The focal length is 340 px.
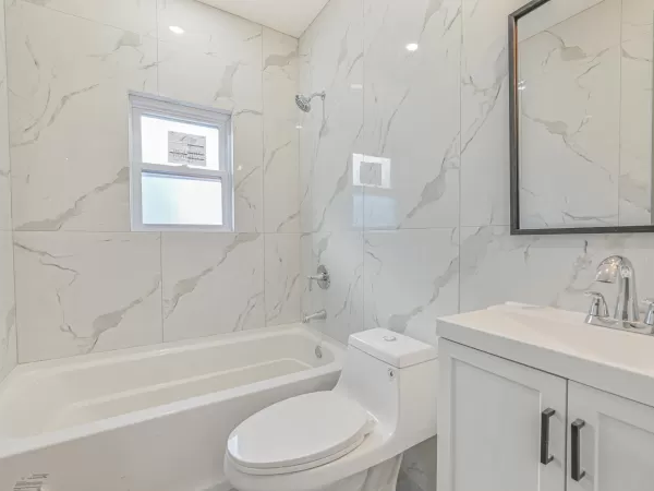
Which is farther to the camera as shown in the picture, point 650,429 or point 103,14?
point 103,14

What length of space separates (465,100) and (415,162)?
0.33 m

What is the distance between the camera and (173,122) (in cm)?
225

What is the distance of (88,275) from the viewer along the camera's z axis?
77.6 inches

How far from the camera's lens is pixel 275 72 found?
2442 mm

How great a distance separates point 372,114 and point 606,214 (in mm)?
1202

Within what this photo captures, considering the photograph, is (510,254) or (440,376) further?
(510,254)

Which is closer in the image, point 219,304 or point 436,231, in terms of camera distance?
point 436,231

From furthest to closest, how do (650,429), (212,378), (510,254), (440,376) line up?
1. (212,378)
2. (510,254)
3. (440,376)
4. (650,429)

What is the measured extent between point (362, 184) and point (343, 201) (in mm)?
214

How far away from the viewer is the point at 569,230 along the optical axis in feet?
3.08

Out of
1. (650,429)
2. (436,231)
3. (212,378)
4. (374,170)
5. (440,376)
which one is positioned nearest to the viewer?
(650,429)

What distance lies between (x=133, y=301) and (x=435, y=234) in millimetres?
1767

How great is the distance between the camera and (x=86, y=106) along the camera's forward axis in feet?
6.35

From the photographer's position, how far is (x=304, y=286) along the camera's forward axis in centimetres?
255

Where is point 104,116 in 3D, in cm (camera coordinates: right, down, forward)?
(-123, -72, 198)

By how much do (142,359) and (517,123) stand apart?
2186 millimetres

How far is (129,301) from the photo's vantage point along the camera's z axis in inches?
80.9

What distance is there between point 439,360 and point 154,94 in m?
2.15

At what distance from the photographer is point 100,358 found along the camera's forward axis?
77.6 inches

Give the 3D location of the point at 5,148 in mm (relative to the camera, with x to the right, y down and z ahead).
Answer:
(-1551, -470, 1758)

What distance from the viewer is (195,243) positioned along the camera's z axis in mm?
2224

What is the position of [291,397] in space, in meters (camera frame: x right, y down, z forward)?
(-0.15, 0.68, 1.53)
